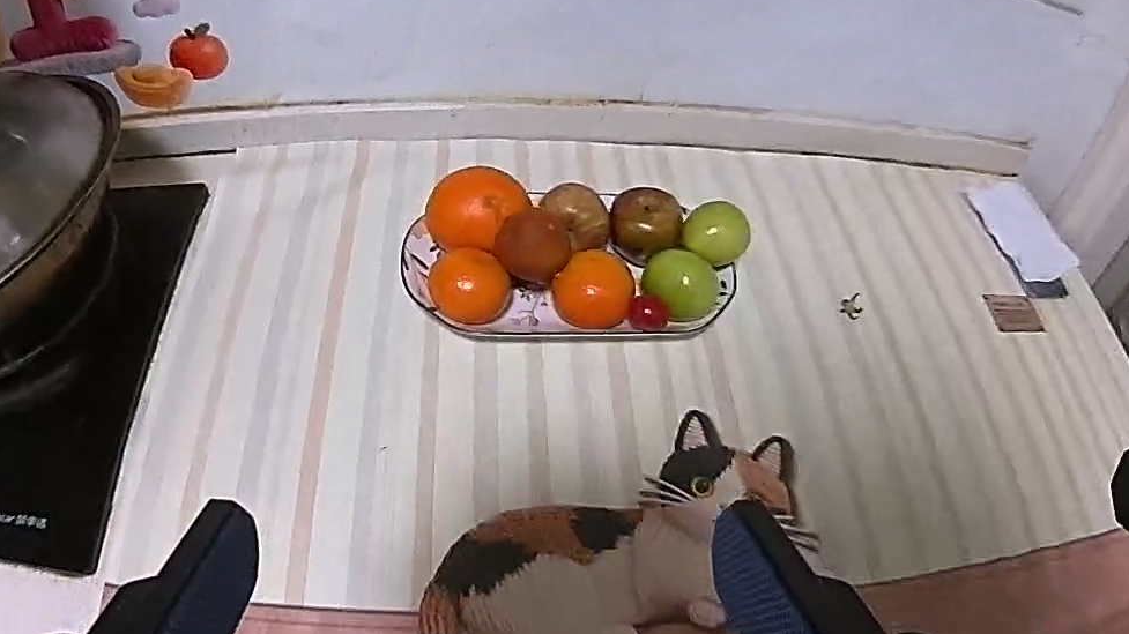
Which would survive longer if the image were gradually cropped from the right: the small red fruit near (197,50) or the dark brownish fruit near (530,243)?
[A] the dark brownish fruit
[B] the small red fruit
[B]
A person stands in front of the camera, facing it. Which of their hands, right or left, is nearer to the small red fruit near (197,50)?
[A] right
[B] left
[A]
